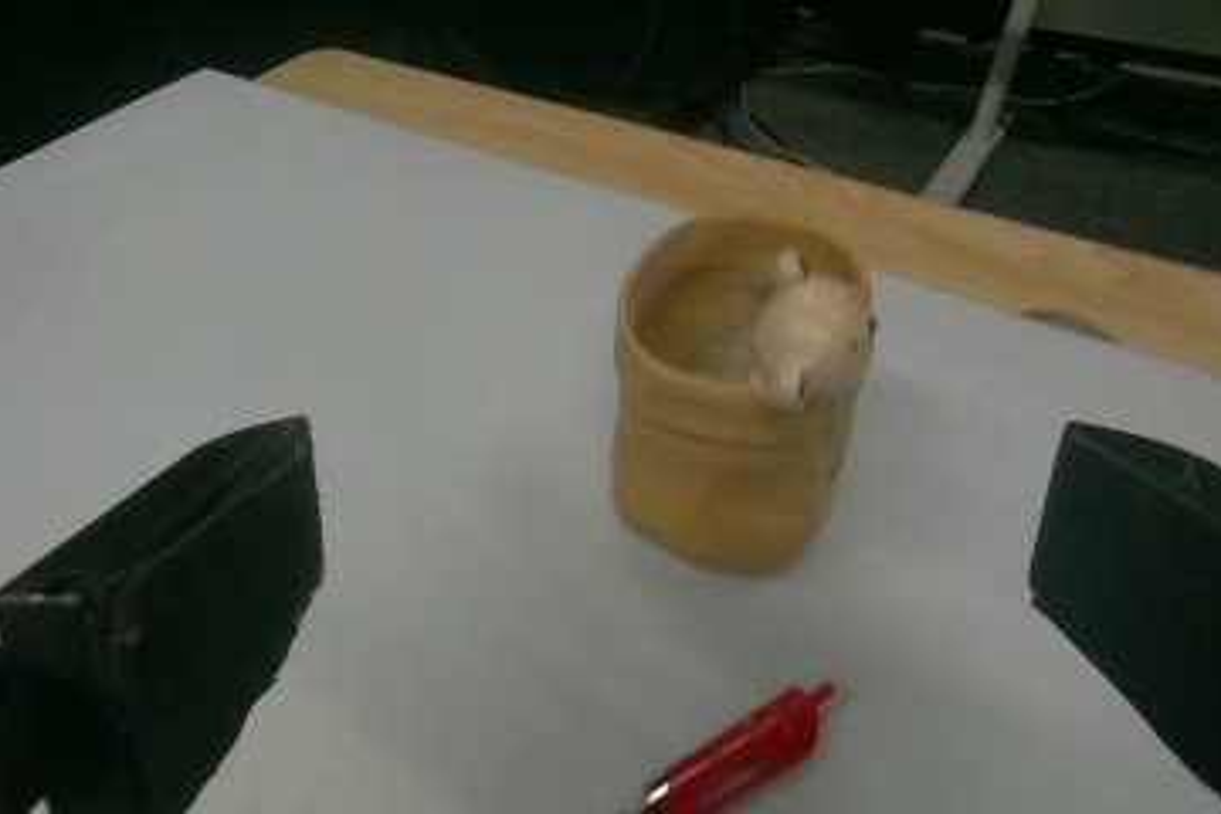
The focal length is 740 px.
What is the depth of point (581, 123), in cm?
47.3
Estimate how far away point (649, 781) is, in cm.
19.3
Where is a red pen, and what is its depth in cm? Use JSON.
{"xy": [761, 747], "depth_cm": 19.0}
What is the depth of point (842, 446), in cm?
21.2
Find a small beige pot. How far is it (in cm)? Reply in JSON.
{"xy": [724, 462], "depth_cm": 19.6}
